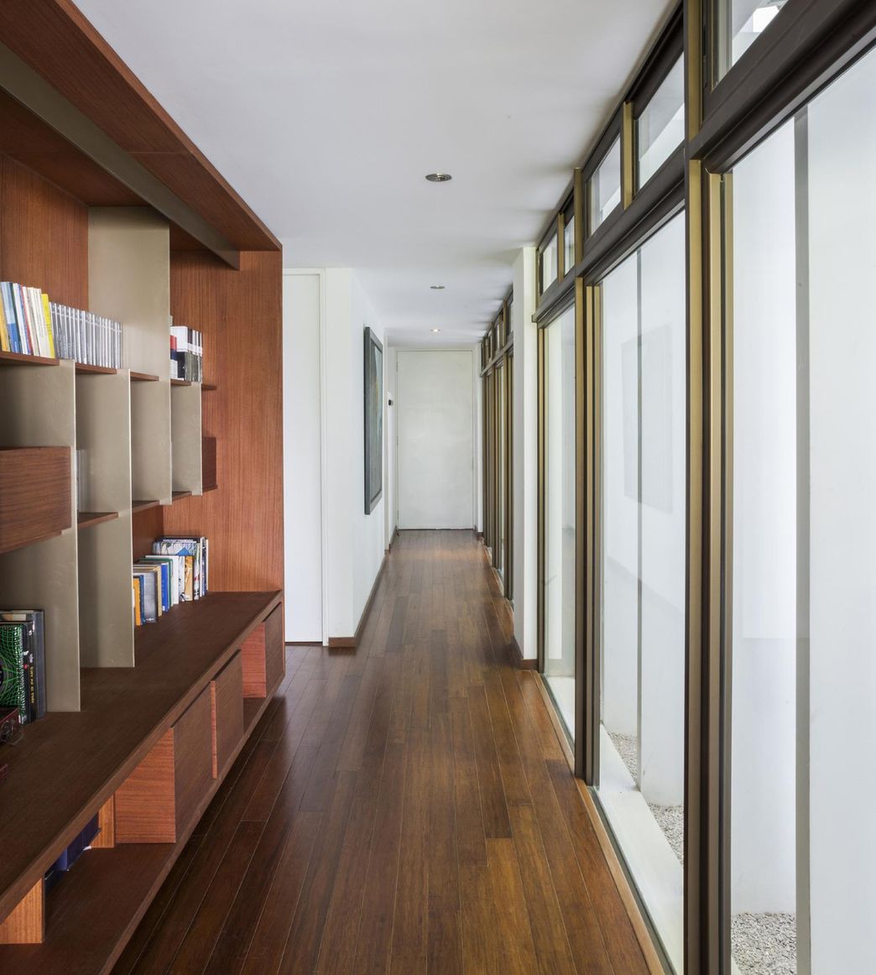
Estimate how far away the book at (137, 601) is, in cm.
346.1
